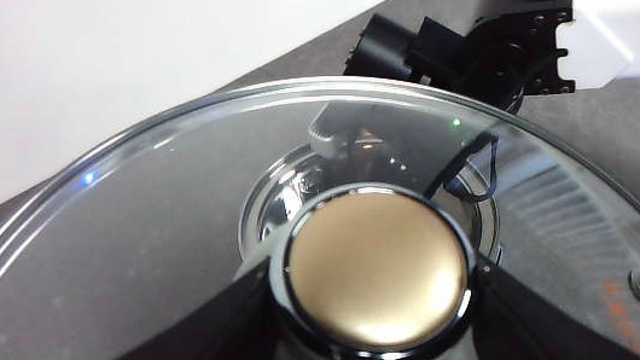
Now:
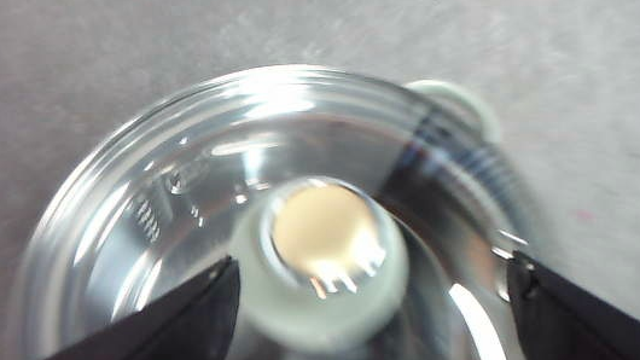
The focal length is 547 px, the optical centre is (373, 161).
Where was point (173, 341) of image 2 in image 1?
on the gripper
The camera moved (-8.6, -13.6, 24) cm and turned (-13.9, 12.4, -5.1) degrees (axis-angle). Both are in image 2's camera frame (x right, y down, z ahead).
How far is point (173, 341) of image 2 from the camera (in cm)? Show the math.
Same point in image 1: it moves with the camera, so can't triangulate
Depth by eye ≈ 9.7 cm
